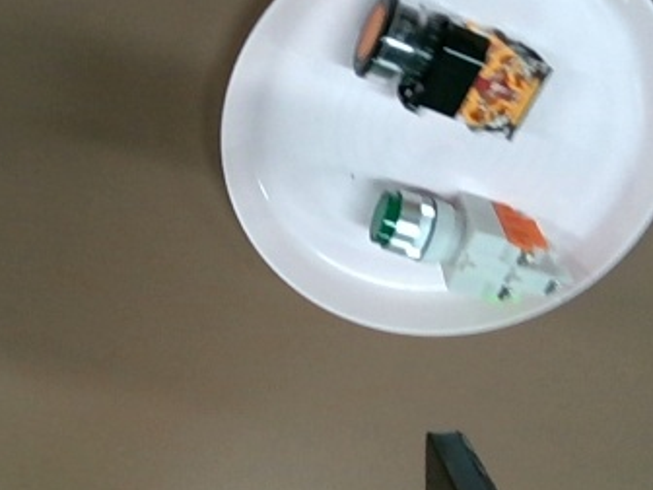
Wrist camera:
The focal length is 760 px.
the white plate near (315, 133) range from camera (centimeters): 32.2
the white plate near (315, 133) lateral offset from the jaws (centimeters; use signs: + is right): 3.9
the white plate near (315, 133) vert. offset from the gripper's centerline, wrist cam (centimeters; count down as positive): -5.8
